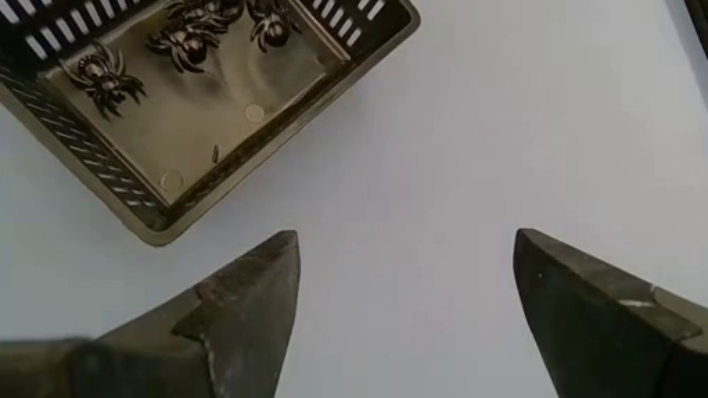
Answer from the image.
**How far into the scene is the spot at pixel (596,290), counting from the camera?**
0.074m.

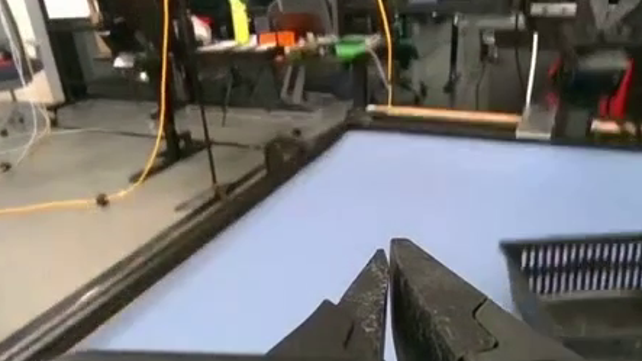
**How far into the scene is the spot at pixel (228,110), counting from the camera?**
4.667m.

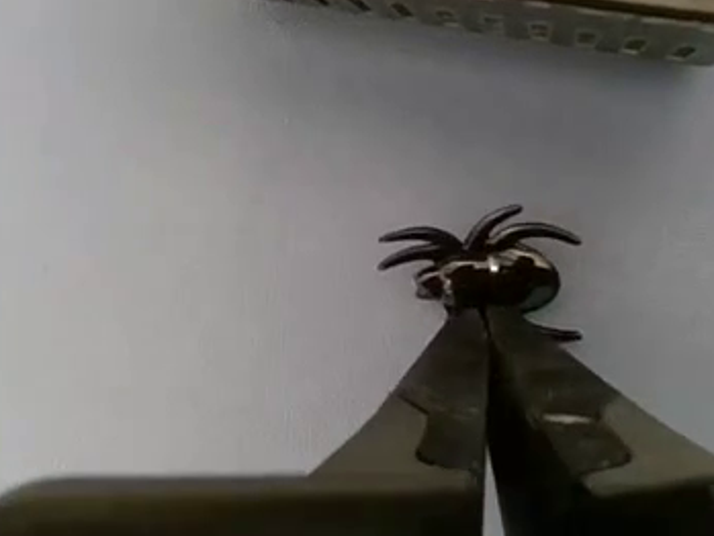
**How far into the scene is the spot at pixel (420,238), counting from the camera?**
0.116m.

